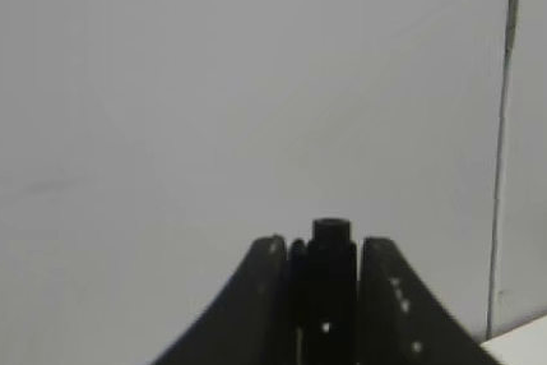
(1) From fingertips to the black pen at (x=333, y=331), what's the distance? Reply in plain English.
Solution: Measured at the fingertips, my distance to the black pen at (x=333, y=331) is 1.8 centimeters.
